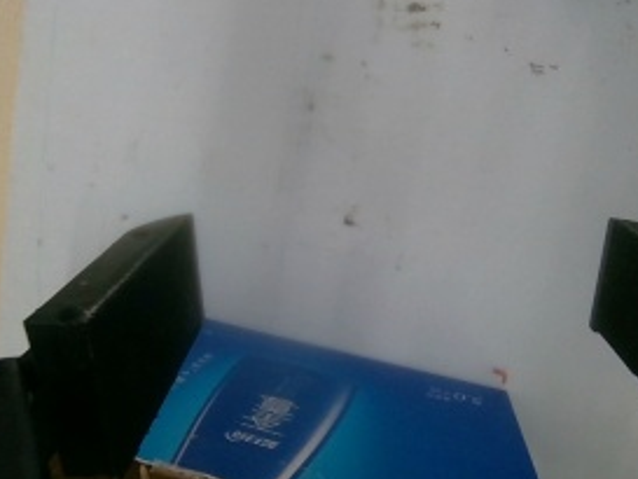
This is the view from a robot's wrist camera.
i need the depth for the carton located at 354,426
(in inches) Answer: I'd estimate 9.3 in.
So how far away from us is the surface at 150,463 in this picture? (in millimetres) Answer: Maybe 185 mm.
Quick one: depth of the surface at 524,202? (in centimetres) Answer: 29.8 cm or so.
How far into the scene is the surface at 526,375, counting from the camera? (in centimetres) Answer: Somewhere near 30.9 cm.
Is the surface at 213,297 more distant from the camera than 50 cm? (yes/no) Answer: no
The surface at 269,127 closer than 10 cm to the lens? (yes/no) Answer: no
